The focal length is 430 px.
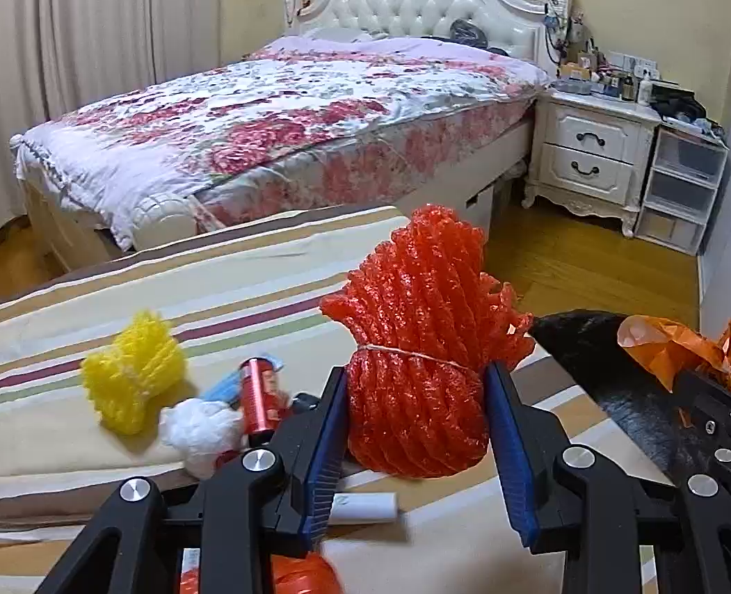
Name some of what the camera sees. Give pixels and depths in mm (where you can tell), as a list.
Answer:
- red can (255, 397): 229 mm
- yellow foam net (133, 380)
- striped table (29, 432)
- bin (592, 355): 415 mm
- orange bag (682, 352): 143 mm
- white paper ball (203, 428): 198 mm

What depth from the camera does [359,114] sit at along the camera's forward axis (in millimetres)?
868

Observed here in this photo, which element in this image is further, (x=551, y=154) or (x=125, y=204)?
(x=551, y=154)

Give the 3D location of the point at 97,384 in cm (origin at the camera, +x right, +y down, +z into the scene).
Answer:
(-16.5, 5.5, 21.9)

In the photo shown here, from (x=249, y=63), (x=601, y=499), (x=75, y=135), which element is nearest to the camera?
(x=601, y=499)

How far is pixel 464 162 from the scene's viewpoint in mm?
1243

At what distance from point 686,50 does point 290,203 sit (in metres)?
1.959

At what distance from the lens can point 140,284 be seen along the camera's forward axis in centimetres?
36.4

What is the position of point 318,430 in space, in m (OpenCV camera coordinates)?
(-0.011, 0.031, 0.095)

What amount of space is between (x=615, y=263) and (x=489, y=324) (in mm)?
1632

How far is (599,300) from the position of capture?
128.5 centimetres

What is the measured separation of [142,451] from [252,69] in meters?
1.965

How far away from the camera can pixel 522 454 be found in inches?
3.13

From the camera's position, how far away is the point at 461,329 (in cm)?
11.5

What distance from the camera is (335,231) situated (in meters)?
0.413

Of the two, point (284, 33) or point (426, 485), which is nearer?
point (426, 485)

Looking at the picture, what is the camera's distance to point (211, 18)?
2.531 meters

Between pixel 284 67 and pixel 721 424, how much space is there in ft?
6.538
